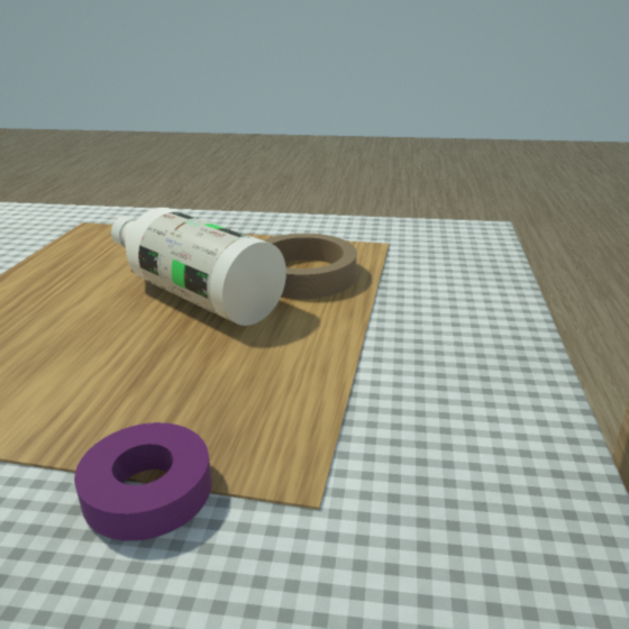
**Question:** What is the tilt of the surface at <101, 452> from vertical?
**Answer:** About 90°.

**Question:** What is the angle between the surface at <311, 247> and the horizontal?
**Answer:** About 90°.

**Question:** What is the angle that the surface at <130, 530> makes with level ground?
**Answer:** About 90°.

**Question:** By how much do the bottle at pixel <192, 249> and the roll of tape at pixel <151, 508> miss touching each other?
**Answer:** About 129 mm.

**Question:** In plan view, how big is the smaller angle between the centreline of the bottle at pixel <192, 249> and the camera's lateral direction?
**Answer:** About 42°.

